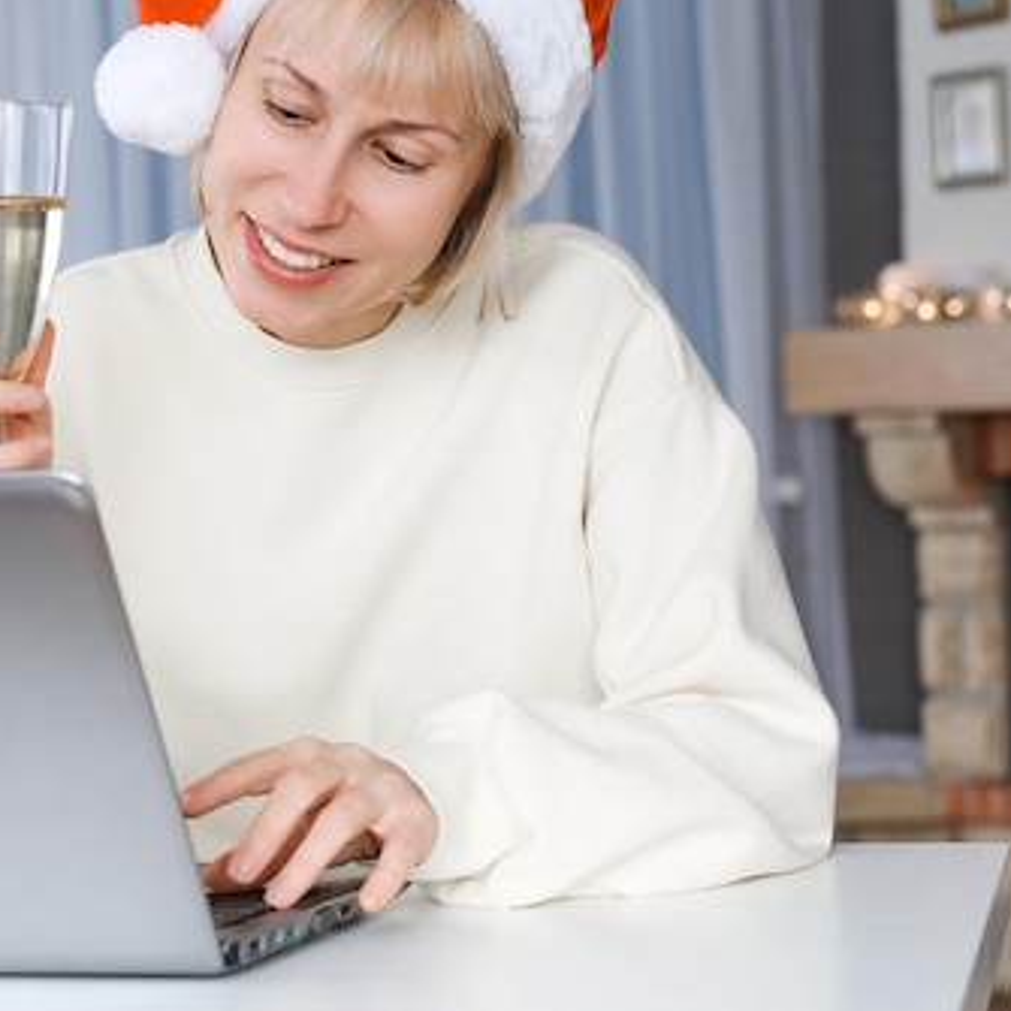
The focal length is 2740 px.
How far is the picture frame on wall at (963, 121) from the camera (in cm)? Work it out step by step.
Edge pixels: (966, 70), (970, 185)
Physical size ≈ 20.4 cm
Apparent size = √((970 − 966)² + (185 − 70)²) = 115 px
Depth = focal length × physical size / apparent size = 2740 × 20.4 / 115 = 486.1 cm
